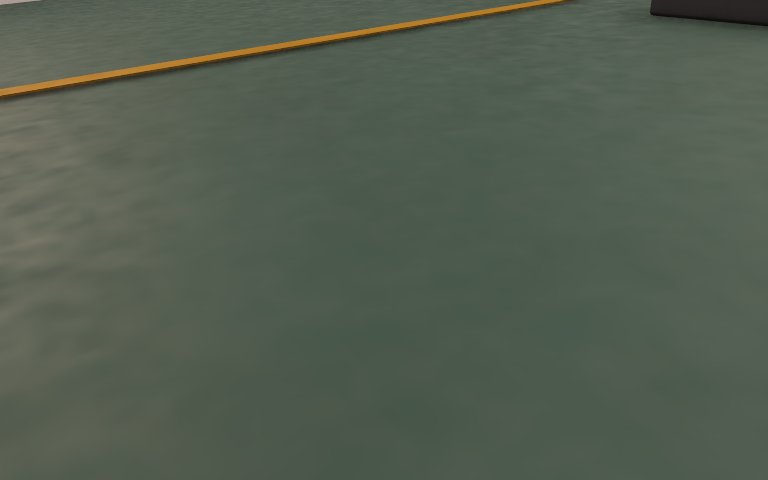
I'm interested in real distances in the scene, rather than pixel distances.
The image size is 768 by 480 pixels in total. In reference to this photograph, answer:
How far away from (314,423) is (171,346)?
0.420ft

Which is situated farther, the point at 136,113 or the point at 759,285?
the point at 136,113

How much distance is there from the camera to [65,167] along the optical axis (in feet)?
2.400

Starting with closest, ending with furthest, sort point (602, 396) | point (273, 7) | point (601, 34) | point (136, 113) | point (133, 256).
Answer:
1. point (602, 396)
2. point (133, 256)
3. point (136, 113)
4. point (601, 34)
5. point (273, 7)

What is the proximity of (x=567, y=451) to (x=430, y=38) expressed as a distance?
3.900 feet

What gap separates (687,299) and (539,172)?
24.6 centimetres

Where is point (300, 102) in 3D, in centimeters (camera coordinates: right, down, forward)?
(-12.9, -21.2, 93.3)

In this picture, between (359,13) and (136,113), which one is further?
(359,13)

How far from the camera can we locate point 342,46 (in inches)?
52.46

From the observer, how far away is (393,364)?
0.371 metres

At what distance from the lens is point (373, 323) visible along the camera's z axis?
1.344 ft

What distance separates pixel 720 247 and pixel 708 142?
253mm

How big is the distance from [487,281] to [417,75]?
67.5 centimetres

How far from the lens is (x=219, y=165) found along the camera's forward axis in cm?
70.4

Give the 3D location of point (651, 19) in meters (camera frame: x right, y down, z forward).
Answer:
(0.617, -0.509, 1.394)

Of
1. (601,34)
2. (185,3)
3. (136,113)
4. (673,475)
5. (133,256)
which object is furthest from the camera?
(185,3)

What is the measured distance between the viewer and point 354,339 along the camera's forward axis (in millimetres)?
395

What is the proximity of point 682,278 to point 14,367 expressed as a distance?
0.459 m

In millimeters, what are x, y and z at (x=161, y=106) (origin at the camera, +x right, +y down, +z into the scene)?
(-355, -213, 964)

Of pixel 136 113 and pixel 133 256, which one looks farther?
pixel 136 113

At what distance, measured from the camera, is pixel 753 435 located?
1.000 feet

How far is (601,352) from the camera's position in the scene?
1.209ft

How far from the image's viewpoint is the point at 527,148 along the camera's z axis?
691 mm
